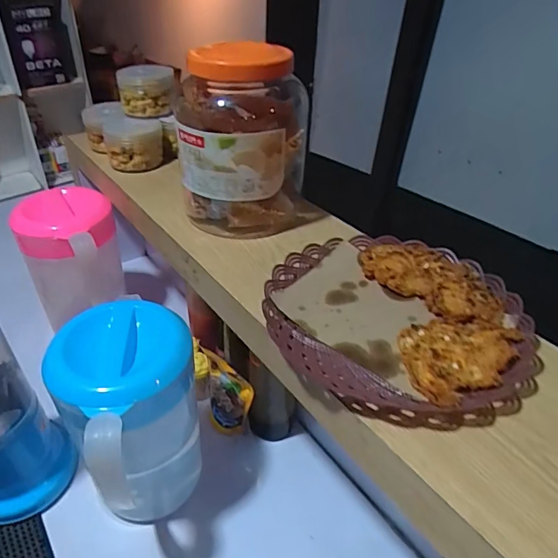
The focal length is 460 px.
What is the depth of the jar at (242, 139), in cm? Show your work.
Edges: (241, 40), (241, 238)
True size: about 23.9 cm
Apparent size = 238 - 40 = 198 px
Distance = focal length * true size / apparent size = 460 * 23.9 / 198 = 55.5 cm
